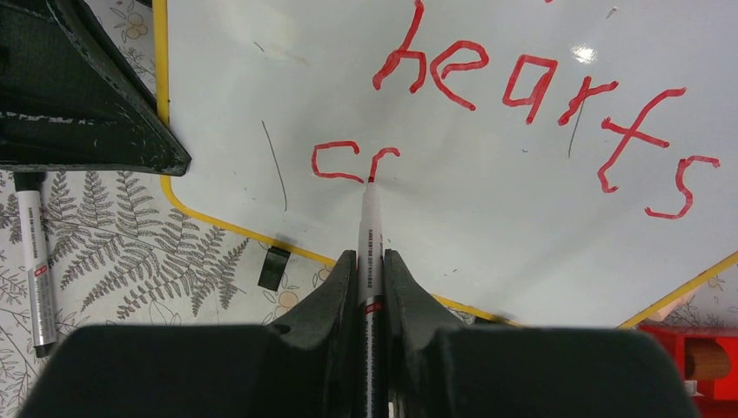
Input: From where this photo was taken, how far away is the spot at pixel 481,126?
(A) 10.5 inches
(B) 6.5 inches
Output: B
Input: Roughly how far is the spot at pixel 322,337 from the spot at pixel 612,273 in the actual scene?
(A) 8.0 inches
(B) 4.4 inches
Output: A
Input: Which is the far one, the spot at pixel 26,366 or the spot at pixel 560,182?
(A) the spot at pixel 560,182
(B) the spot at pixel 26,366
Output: B
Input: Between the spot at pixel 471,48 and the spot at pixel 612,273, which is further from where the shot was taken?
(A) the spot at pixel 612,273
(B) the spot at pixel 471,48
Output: A
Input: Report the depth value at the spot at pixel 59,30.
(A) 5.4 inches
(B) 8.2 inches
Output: A
